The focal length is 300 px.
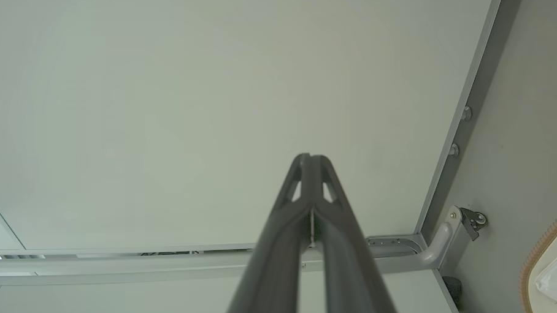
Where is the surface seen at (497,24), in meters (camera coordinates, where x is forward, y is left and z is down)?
(0.606, -0.486, -0.292)

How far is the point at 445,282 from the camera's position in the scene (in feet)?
2.667

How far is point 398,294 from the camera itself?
743mm

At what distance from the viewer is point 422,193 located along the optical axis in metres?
0.822

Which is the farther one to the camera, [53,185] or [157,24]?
[53,185]

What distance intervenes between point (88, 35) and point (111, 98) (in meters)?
0.126

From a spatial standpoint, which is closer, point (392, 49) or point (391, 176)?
point (392, 49)

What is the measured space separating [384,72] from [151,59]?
0.472m

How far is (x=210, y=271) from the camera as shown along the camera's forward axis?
79.7cm

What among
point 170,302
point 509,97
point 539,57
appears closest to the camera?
point 539,57

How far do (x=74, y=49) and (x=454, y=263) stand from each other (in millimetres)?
1048

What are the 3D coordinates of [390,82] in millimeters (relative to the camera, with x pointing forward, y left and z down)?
(628, -244, -159)

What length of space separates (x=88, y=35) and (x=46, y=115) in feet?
0.682

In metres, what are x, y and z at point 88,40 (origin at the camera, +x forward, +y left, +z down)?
(0.559, 0.350, -0.215)

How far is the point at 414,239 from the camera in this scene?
90.8 centimetres

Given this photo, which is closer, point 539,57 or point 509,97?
point 539,57

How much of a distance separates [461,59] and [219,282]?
0.763m

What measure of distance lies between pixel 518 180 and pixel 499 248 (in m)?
0.173

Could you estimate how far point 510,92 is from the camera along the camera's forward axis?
588 millimetres

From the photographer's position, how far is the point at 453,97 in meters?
0.647

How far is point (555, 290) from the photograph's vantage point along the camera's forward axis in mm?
383

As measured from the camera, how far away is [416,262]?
2.584 ft

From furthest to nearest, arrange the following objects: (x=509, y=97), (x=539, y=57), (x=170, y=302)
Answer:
(x=170, y=302) → (x=509, y=97) → (x=539, y=57)
